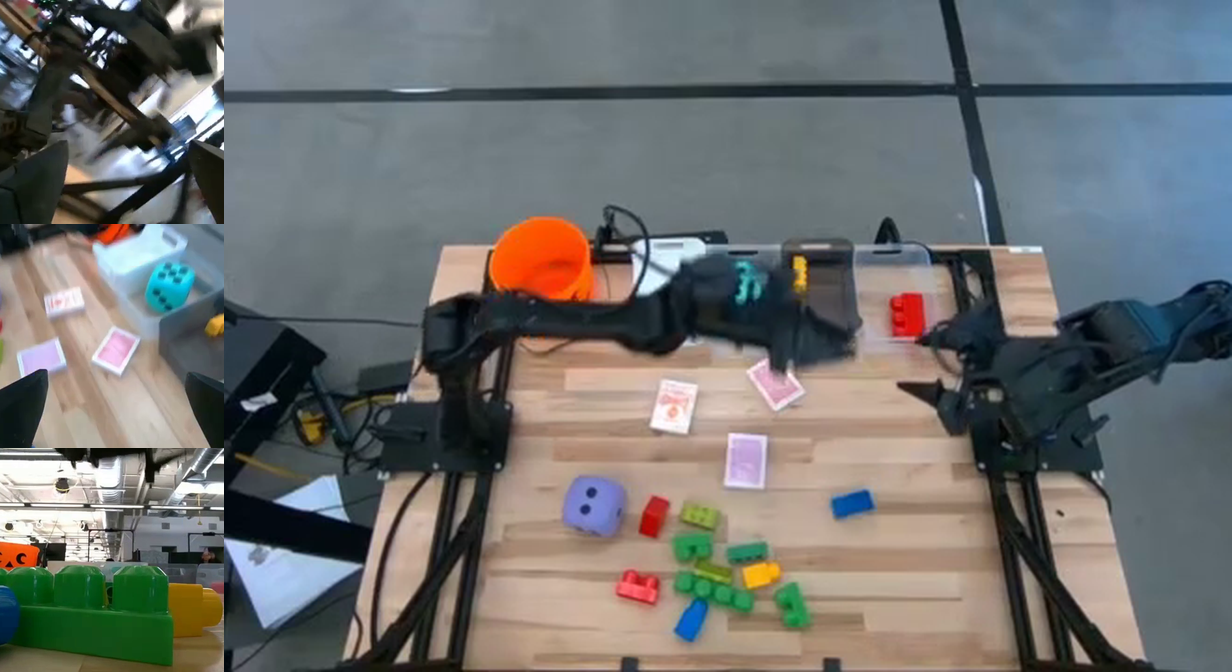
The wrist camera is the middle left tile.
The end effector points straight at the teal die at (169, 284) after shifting 13.1 centimeters right and 1.6 centimeters up.
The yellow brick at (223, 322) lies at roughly 41.6 centimeters from the camera.
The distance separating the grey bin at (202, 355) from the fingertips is 37.0 centimeters.
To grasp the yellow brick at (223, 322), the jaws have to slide right.
